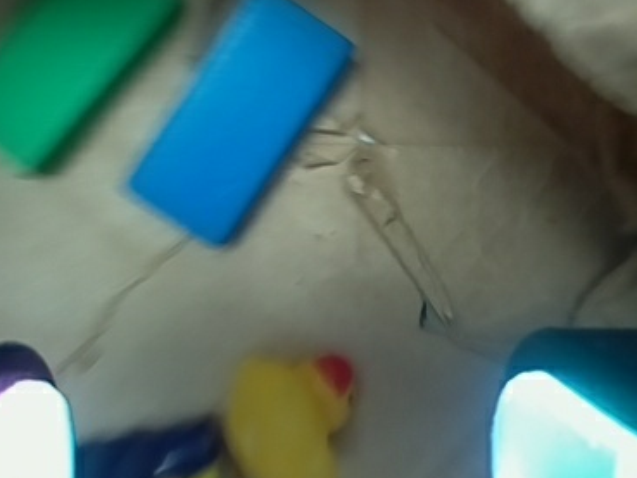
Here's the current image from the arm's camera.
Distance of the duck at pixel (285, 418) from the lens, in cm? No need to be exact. 14 cm
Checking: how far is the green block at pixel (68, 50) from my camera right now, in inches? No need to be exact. 5 in
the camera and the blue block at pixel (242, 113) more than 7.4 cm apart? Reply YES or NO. YES
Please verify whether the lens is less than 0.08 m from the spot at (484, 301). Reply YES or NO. NO
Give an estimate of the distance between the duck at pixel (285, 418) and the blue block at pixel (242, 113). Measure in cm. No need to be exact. 7 cm
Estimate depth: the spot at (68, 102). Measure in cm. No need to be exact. 14 cm
